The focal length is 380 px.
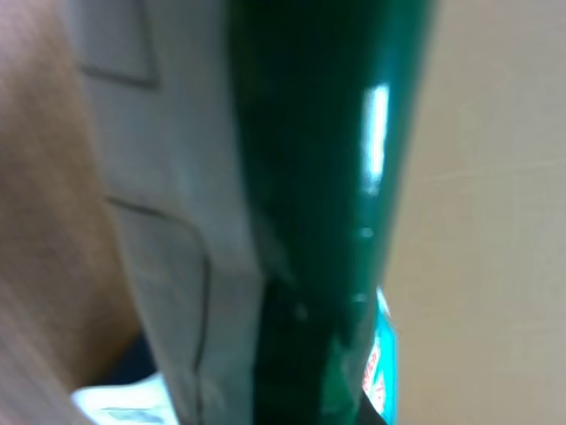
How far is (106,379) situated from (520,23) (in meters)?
0.276

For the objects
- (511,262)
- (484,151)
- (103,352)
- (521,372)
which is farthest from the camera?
(521,372)

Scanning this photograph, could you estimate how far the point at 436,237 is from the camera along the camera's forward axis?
0.927 ft

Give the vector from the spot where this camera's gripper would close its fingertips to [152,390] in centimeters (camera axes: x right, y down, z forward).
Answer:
(-5.2, 2.9, 4.4)

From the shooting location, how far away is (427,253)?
293 millimetres

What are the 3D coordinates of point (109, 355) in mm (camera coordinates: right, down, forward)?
(-81, 67, 182)

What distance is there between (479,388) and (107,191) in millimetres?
337

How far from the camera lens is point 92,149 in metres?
0.186

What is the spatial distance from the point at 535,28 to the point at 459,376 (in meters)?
0.281

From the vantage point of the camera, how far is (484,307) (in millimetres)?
289

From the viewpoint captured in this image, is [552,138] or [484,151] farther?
[484,151]

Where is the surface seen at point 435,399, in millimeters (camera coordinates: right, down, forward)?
(148, 181, 361)

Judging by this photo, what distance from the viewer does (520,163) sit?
22.9cm

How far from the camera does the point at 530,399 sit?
30.6cm

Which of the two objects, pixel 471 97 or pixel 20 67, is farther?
pixel 471 97

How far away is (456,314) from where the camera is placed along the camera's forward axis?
30.4 cm

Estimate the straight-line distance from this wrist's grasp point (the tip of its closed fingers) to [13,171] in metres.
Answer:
0.140

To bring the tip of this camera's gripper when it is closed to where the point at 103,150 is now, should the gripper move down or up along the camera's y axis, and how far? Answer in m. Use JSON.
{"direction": "up", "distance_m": 0.065}

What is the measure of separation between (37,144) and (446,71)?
22.1cm

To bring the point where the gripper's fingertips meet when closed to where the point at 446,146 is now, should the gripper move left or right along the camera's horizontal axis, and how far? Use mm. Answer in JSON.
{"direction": "right", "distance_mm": 104}

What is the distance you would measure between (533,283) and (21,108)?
1.038 feet

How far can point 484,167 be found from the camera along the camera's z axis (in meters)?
0.242

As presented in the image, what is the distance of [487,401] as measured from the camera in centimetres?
32.9

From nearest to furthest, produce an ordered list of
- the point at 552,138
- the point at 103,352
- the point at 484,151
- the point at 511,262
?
the point at 103,352, the point at 552,138, the point at 484,151, the point at 511,262

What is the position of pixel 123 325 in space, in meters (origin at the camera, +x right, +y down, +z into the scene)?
(-0.077, 0.055, 0.189)

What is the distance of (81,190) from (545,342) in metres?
0.324
